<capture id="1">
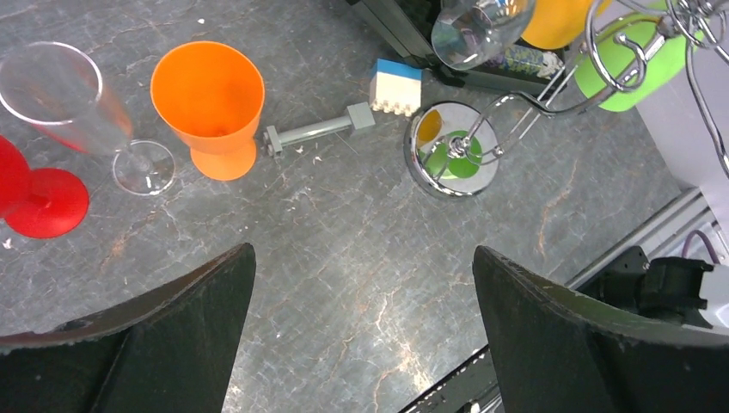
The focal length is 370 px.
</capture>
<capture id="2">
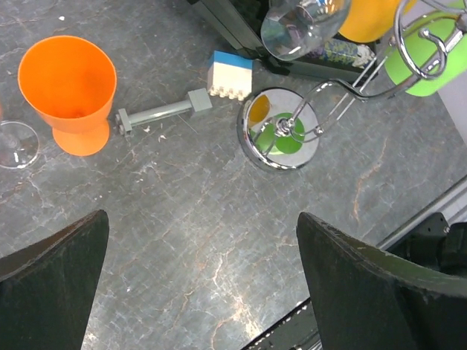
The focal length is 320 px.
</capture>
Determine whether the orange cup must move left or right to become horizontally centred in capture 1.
Right
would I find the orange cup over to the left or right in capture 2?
Left
